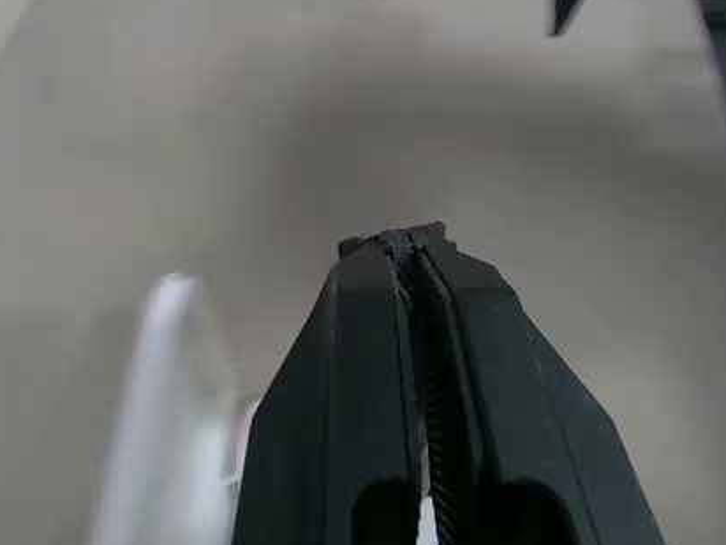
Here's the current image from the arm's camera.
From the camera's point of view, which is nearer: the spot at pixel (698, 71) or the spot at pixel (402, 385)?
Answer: spot at pixel (402, 385)
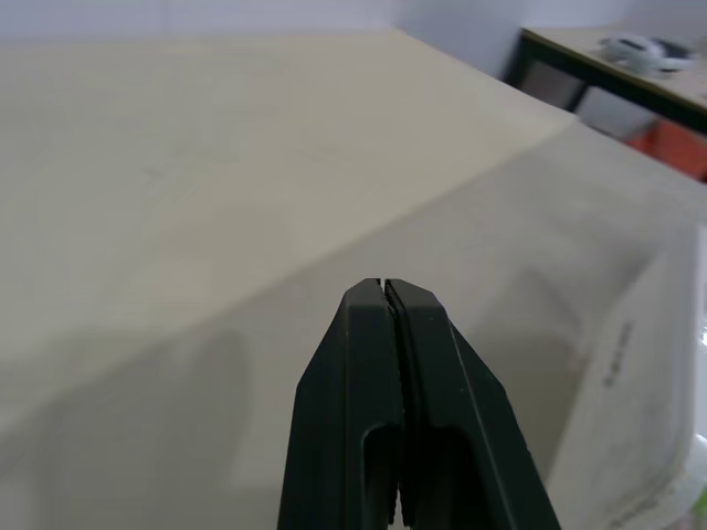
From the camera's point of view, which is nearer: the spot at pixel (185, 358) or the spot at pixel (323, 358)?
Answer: spot at pixel (323, 358)
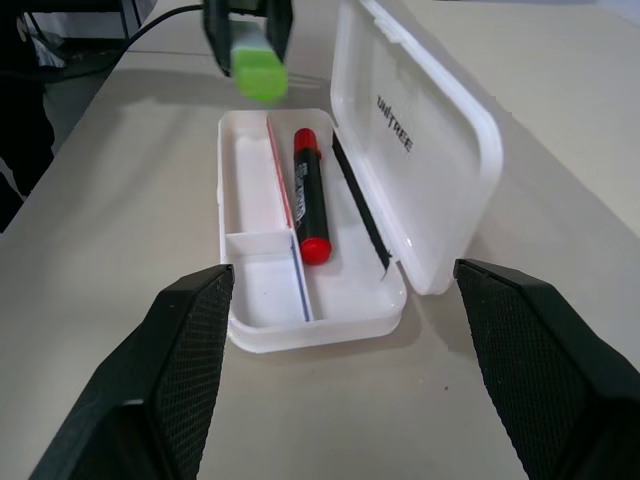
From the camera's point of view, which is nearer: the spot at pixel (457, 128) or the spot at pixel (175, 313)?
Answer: spot at pixel (175, 313)
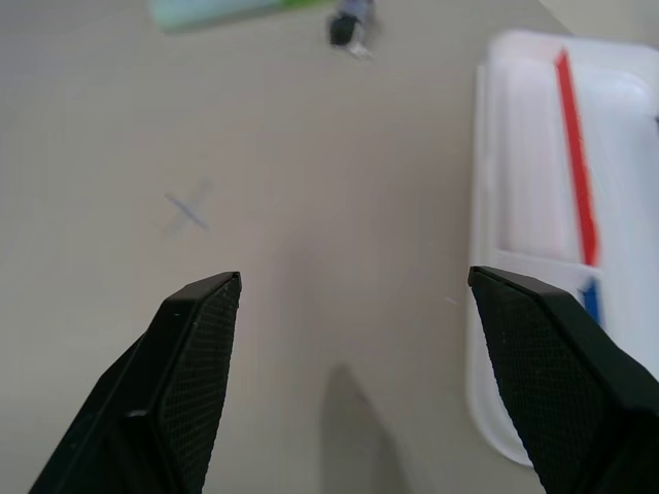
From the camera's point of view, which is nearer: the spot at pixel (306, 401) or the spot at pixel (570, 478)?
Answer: spot at pixel (570, 478)
